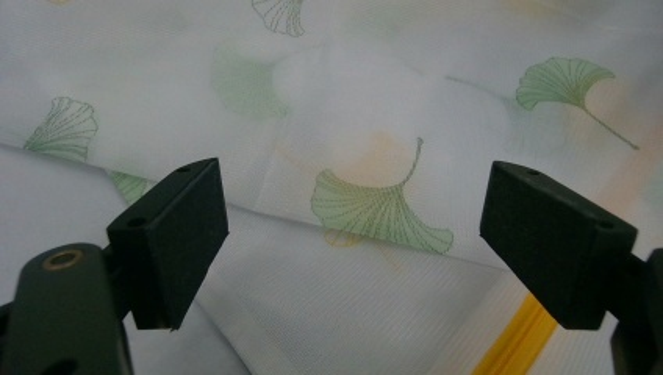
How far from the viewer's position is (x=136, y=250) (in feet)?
0.22

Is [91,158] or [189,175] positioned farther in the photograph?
[91,158]

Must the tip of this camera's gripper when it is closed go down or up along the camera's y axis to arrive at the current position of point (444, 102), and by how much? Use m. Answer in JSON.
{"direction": "up", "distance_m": 0.037}

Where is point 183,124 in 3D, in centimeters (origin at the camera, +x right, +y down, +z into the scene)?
(-6.7, -2.9, 15.4)

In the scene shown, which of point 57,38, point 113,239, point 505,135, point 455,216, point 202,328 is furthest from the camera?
point 57,38

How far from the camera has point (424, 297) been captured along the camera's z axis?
12.1 centimetres

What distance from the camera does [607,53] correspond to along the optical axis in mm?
184

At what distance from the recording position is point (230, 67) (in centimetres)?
17.2

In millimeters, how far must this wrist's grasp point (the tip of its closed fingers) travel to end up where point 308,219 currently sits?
34

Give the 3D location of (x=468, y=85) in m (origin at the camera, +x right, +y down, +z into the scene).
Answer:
(0.069, -0.052, 0.171)

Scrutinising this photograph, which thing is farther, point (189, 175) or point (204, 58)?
point (204, 58)

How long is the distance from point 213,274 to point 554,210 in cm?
10.8

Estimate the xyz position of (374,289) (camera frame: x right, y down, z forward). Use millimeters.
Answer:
(15, 37, 122)

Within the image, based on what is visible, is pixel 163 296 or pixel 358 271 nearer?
pixel 163 296

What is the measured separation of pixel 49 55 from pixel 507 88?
0.769 feet

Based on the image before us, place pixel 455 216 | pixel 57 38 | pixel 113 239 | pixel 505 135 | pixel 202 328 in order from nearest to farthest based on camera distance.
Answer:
pixel 113 239, pixel 202 328, pixel 455 216, pixel 505 135, pixel 57 38

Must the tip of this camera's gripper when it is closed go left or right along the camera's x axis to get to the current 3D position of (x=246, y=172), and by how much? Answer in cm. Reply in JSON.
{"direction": "left", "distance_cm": 4.1}

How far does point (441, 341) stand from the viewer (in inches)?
4.49

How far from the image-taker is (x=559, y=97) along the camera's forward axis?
16.9 centimetres

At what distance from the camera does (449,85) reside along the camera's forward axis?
0.17 meters

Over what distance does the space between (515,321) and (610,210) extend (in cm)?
6.7

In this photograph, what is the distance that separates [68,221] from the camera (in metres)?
0.13

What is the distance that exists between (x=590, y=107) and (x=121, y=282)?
205mm

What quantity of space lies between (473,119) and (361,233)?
0.08 metres

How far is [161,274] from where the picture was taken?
68 millimetres

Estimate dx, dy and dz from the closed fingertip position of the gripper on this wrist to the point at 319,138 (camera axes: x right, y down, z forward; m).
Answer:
(-0.010, -0.018, 0.045)

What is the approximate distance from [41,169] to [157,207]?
110 mm
